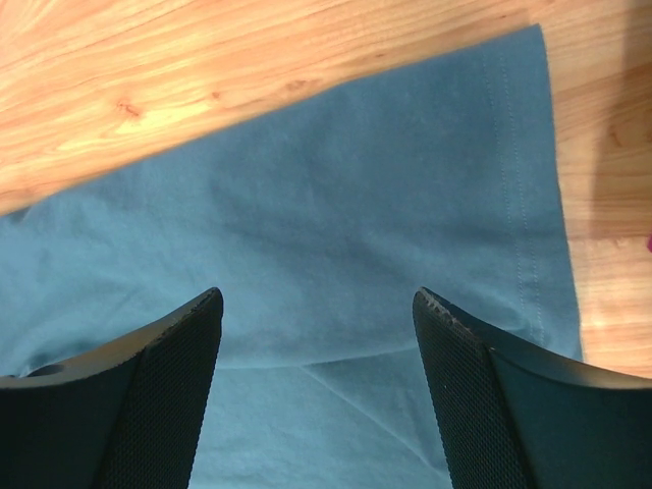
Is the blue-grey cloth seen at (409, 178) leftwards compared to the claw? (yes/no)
No.
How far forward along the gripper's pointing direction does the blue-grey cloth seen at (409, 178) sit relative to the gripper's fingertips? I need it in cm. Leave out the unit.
6.1
